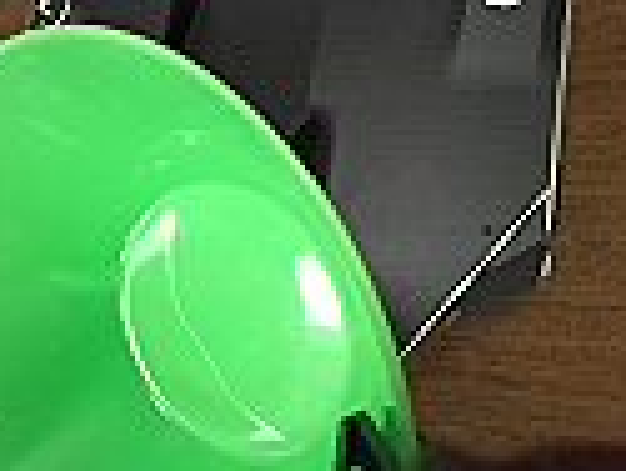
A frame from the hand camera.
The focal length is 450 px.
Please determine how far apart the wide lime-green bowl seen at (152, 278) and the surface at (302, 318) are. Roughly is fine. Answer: around 7 cm
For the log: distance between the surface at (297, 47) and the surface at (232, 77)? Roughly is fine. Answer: around 8 cm
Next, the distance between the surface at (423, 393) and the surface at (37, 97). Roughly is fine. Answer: around 66 cm
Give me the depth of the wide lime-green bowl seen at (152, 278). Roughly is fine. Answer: around 19 cm
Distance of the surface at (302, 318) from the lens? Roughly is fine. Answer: around 16 cm
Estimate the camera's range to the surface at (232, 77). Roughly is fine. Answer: around 52 cm
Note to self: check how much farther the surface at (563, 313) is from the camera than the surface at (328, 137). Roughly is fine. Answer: around 9 cm
